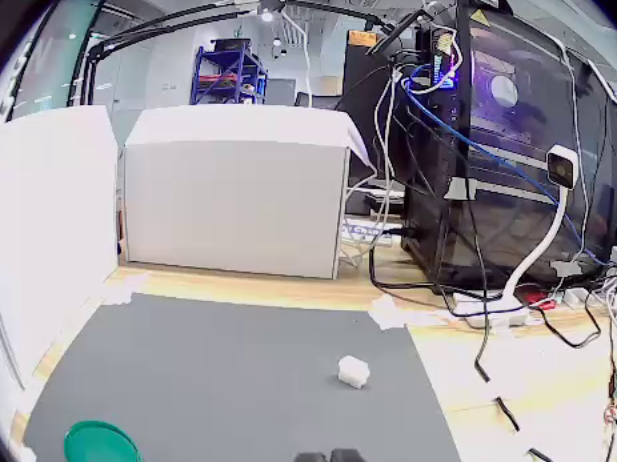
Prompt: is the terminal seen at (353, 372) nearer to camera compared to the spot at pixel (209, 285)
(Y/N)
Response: Y.

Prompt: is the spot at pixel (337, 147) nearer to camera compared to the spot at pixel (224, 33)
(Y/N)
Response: Y.

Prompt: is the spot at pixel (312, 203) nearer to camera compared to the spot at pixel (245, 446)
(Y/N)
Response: N.

